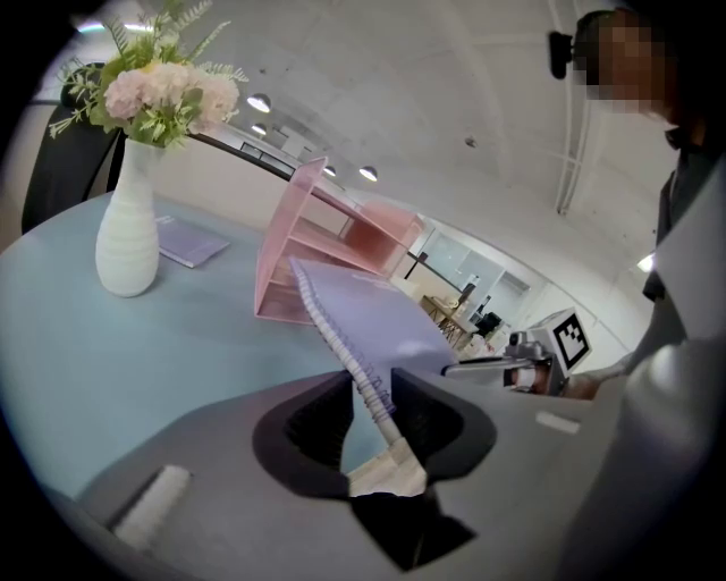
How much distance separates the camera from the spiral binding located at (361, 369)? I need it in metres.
~0.094 metres.
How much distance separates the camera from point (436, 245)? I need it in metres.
~5.146 metres.
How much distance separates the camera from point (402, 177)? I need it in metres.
~4.268 metres.
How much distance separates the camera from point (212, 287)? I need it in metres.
~0.251 metres.
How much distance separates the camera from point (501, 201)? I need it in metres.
~2.721 metres.
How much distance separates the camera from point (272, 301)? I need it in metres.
~0.317 metres.
